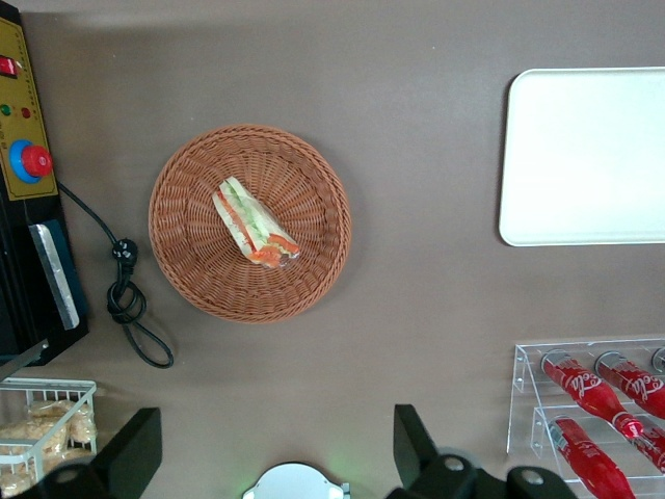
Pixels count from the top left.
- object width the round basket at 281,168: 289mm
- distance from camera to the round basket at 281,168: 605mm
